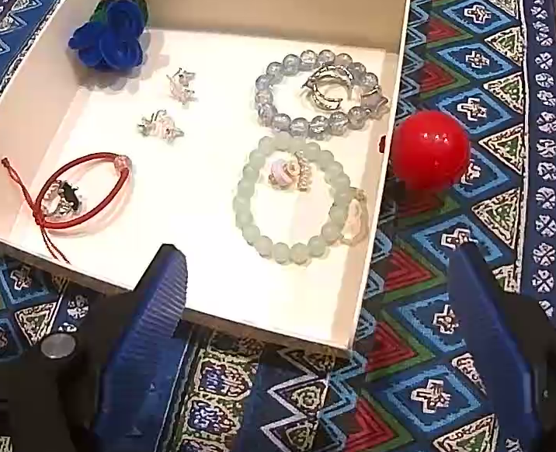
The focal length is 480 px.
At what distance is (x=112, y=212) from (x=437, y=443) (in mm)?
187

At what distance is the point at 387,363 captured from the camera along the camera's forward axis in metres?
0.191

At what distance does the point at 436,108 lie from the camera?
23.2 centimetres

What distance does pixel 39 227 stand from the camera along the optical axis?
9.39 inches

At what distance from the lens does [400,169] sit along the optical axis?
0.616ft

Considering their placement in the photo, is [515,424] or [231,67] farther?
[231,67]

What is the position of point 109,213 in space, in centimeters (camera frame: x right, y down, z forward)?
(-8.7, -0.4, 23.7)

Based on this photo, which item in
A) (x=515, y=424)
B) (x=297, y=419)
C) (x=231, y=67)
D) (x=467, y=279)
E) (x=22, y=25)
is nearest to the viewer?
(x=515, y=424)

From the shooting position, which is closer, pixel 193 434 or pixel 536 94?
pixel 193 434

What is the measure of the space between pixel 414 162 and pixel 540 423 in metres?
0.132

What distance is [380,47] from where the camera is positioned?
24.9cm

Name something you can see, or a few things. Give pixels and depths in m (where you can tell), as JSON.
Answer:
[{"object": "red ball", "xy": [431, 150], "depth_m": 0.178}, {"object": "pale green bead bracelet", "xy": [295, 199]}, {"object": "red cord bracelet", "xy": [76, 195]}, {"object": "blue fabric flower", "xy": [110, 36], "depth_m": 0.246}, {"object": "blue-grey bead bracelet", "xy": [311, 93]}]

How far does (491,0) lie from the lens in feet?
0.815

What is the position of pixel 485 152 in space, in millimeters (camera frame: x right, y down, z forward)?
(103, -34, 219)

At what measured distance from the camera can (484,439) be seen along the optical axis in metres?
0.171

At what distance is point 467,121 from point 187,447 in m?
0.205

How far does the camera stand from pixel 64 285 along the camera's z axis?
0.227 meters

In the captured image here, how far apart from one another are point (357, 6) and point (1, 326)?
0.839 ft
